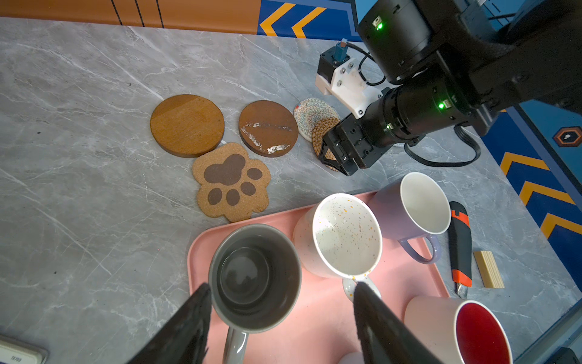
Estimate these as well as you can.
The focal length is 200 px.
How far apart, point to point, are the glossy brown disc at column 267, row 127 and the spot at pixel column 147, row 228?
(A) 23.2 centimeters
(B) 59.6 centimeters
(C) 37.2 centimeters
A
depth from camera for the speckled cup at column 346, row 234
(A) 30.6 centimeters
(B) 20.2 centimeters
A
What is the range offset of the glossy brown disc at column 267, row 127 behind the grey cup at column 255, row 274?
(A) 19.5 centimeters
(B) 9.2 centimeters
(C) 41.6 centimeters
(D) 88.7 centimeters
B
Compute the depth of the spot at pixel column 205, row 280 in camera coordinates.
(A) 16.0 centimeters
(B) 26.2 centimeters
B
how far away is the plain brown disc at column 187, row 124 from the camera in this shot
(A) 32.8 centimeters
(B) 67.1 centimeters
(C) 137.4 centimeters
A
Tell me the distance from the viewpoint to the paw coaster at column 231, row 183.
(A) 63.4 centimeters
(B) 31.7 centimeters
B
